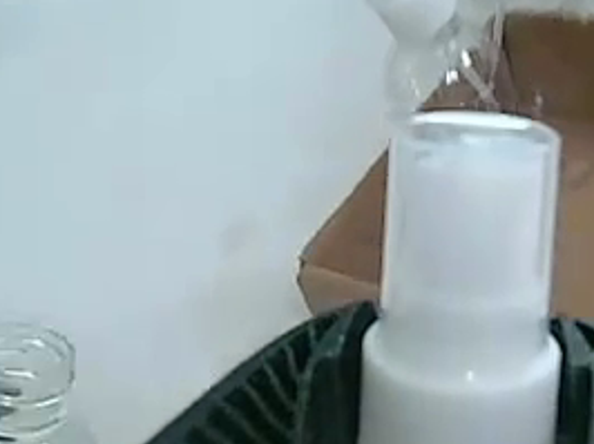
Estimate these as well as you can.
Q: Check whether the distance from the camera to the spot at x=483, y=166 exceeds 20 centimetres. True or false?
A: False.
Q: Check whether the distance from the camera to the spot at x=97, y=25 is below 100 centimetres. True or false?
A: True.
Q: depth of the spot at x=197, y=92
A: Approx. 51.2 centimetres.
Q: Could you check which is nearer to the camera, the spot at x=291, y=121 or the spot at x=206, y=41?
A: The spot at x=291, y=121.
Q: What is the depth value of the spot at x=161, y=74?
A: Approx. 53.5 centimetres.
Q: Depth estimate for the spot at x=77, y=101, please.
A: Approx. 53.9 centimetres.
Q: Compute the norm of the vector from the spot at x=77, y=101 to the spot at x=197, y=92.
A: Approx. 6.7 centimetres.
